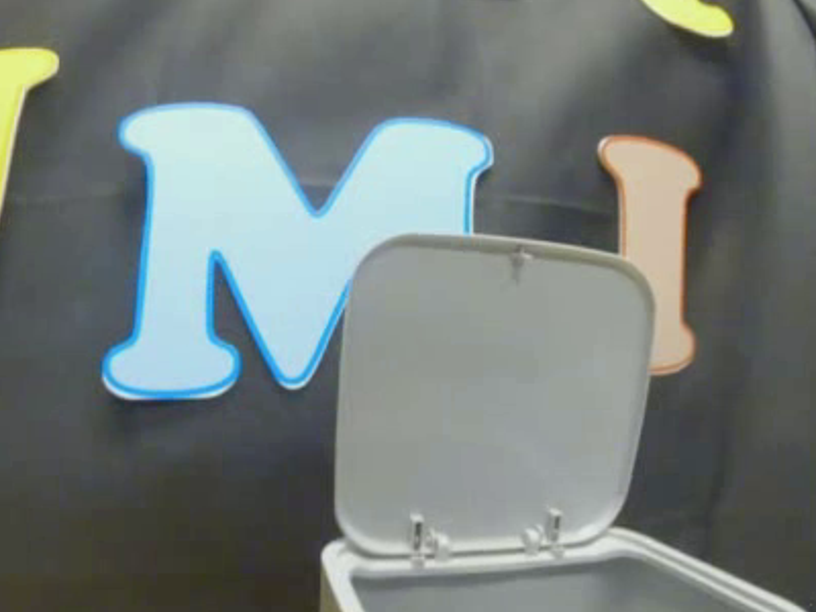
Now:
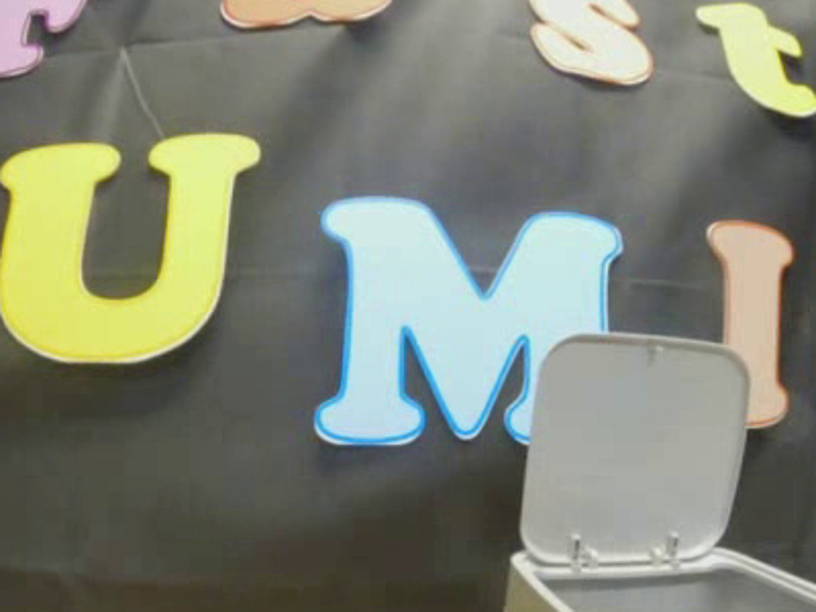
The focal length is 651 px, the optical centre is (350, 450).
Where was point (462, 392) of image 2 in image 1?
[286, 330]
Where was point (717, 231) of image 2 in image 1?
[610, 146]
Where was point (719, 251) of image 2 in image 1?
[612, 168]
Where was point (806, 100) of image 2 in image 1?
[719, 21]
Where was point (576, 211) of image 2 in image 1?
[438, 118]
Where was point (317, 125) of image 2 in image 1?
[132, 33]
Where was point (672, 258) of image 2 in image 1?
[555, 174]
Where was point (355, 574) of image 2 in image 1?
[166, 559]
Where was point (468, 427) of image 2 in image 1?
[295, 374]
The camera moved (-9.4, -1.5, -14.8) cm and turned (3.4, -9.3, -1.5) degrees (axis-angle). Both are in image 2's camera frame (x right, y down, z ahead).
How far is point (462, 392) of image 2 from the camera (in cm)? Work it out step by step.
In image 1: (286, 330)
Lens distortion: too large to triangulate
Depth by eye ~ 78.4 cm
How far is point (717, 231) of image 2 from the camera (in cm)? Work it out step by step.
In image 1: (610, 146)
Lens distortion: too large to triangulate
Depth by eye ~ 80.3 cm
